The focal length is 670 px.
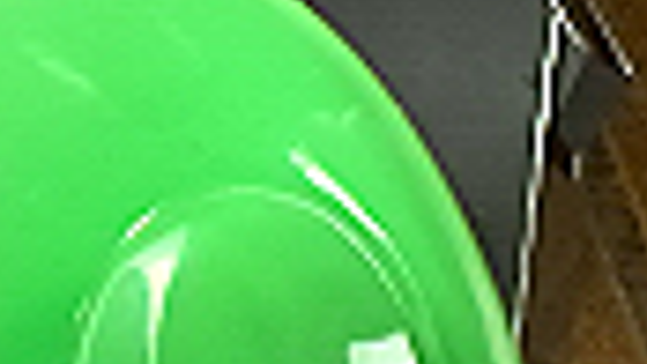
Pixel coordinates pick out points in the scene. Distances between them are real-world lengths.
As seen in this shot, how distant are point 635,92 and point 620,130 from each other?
4.5cm

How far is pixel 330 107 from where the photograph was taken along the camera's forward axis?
15.4 centimetres

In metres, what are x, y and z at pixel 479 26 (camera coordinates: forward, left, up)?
(0.508, -0.121, 0.121)

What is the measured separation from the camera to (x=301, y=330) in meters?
0.18

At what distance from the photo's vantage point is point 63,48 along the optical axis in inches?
7.09

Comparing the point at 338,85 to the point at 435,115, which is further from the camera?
the point at 435,115

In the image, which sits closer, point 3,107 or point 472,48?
point 3,107

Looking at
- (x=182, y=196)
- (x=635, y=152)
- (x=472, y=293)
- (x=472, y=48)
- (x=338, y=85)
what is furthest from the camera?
(x=635, y=152)

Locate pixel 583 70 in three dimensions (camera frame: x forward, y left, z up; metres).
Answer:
(0.498, -0.199, 0.085)

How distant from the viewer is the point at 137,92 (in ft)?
0.61

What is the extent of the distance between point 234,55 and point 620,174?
2.242ft

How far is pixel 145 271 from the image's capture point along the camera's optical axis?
203 mm

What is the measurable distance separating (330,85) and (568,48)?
1.290ft

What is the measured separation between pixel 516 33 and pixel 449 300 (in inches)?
15.90

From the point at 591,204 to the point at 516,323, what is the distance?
31.2cm

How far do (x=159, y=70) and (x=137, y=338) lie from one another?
0.257 ft

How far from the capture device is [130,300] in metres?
0.20

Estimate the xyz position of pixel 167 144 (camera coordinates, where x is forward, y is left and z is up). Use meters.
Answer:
(0.191, 0.044, 0.011)

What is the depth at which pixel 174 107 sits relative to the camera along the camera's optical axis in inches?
7.27

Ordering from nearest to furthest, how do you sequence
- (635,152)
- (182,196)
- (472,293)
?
(472,293)
(182,196)
(635,152)

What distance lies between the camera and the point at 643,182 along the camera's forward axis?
73.8cm

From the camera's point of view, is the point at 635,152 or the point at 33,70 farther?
the point at 635,152

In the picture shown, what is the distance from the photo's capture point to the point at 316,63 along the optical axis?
14.8cm
